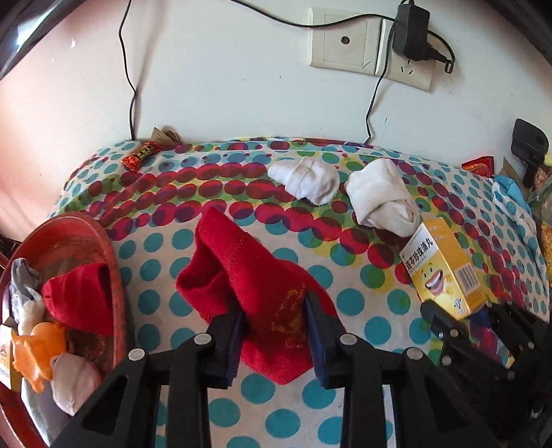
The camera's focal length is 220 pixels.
- real distance the folded red fabric sock @ (249, 288) to the surface at (103, 303): 5.3 inches
- the round red tray @ (112, 262) camera depth: 5.8 inches
- depth diff the surface at (103, 303) - the surface at (232, 270): 1.3 inches
- the surface at (407, 273) ↔ the polka-dot tablecloth @ (162, 248) distance: 9.4 inches
- nearer of the polka-dot tablecloth @ (162, 248) and the folded red fabric sock @ (249, 288): the folded red fabric sock
- viewer distance to the surface at (407, 273): 7.1 inches
- measured depth of the surface at (168, 105): 10.8 inches
- the surface at (172, 231) behind the surface at (457, 309) (depth): 3.8 inches
